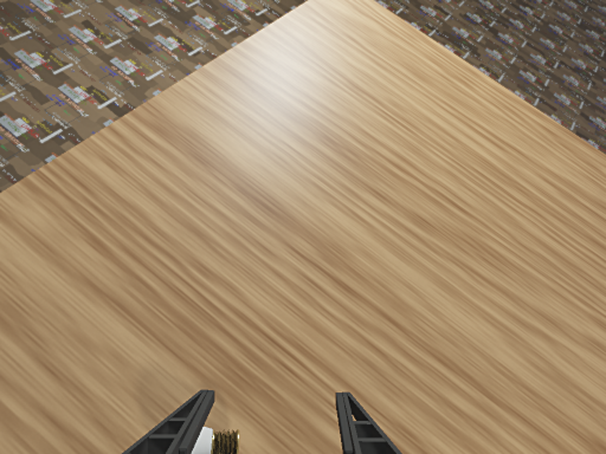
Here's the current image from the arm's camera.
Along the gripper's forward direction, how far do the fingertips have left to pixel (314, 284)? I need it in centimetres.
17.9 centimetres
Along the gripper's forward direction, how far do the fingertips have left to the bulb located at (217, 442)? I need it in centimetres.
8.9 centimetres
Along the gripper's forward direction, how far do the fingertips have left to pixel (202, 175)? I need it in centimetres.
20.9 centimetres
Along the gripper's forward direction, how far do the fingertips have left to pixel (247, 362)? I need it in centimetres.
13.5 centimetres
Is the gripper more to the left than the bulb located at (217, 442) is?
No
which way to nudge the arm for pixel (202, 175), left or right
Left
